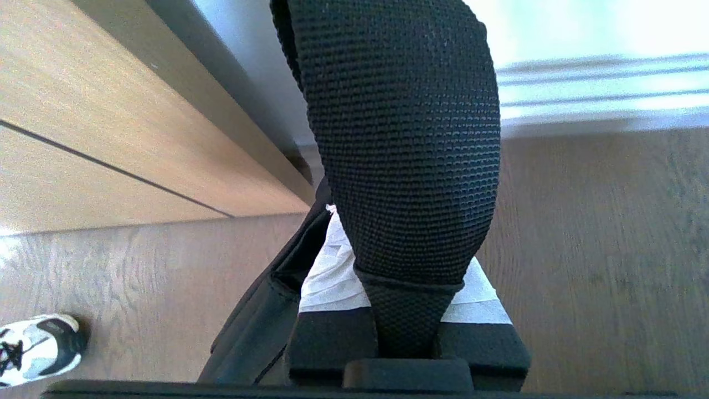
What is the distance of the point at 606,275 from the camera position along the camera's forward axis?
1.938 feet

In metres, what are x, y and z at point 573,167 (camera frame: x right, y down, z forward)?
(0.386, -0.065, 0.636)

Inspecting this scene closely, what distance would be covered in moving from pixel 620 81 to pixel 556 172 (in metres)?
0.174

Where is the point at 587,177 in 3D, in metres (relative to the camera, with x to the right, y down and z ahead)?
(0.409, -0.047, 0.630)

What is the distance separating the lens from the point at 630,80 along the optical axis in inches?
23.16

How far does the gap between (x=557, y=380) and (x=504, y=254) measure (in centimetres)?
20.8

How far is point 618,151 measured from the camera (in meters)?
0.637

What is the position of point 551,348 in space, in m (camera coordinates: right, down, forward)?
(0.313, 0.229, 0.571)

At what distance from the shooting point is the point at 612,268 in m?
0.592

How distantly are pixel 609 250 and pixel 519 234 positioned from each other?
0.481 feet

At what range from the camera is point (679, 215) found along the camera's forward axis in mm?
605

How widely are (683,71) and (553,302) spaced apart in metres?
0.433

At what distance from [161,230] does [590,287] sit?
757 mm

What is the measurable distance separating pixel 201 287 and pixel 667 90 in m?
0.851

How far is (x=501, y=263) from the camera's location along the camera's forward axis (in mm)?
606

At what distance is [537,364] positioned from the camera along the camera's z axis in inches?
22.43

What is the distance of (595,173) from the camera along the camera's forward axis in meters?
0.631

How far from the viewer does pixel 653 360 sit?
55.6 cm
